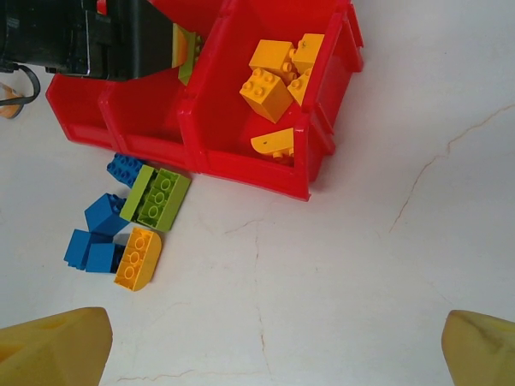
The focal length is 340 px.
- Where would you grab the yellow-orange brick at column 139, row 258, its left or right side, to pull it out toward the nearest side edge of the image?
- left
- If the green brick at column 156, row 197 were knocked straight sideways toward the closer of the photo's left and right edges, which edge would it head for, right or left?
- left
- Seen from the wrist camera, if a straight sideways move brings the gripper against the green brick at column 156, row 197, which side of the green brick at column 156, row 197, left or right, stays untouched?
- left
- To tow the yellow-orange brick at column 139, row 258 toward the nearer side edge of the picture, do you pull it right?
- no
